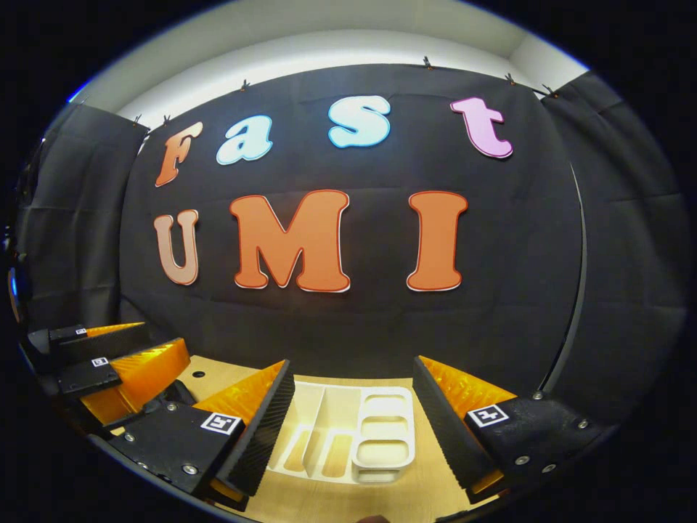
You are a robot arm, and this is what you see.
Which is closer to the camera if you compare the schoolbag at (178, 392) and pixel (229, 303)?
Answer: Closer: the schoolbag at (178, 392)
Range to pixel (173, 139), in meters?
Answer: Pixel (173, 139) sits about 0.68 m away.
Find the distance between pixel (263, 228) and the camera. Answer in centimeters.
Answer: It's roughly 63 cm from the lens.
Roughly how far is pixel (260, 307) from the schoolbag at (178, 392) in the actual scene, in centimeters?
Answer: Straight line: 43 cm.
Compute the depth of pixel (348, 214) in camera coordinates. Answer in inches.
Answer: I'd estimate 24 in.
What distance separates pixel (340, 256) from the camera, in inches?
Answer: Roughly 24 in from the viewpoint.
